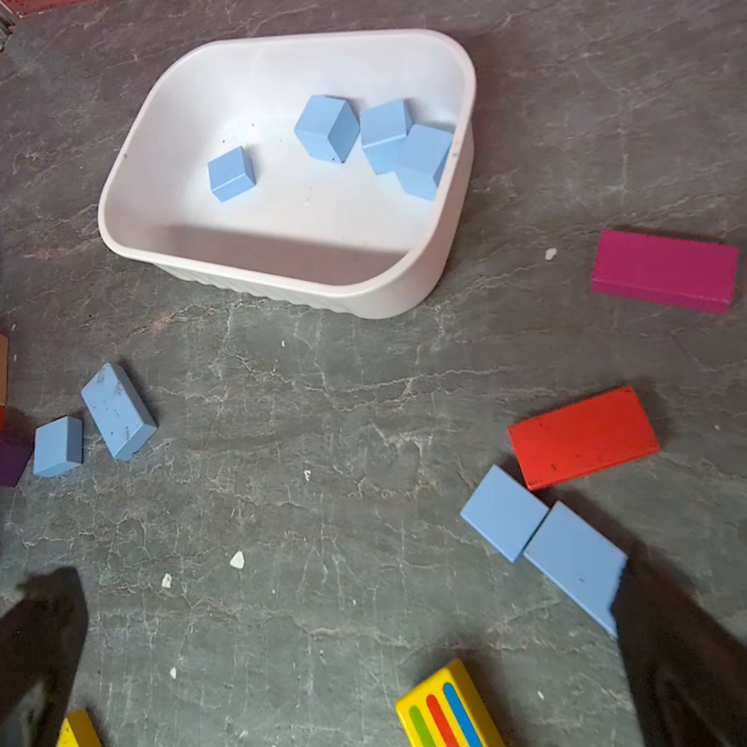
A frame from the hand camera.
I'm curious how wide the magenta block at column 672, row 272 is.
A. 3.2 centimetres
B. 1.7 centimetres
A. 3.2 centimetres
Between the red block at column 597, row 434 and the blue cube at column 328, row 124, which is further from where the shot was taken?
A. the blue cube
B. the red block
A. the blue cube
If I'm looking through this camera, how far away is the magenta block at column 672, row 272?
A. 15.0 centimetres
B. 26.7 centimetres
B. 26.7 centimetres
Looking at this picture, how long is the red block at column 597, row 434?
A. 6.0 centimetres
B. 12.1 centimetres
A. 6.0 centimetres
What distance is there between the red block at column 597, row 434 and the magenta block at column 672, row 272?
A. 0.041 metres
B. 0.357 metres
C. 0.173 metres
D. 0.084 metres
D. 0.084 metres
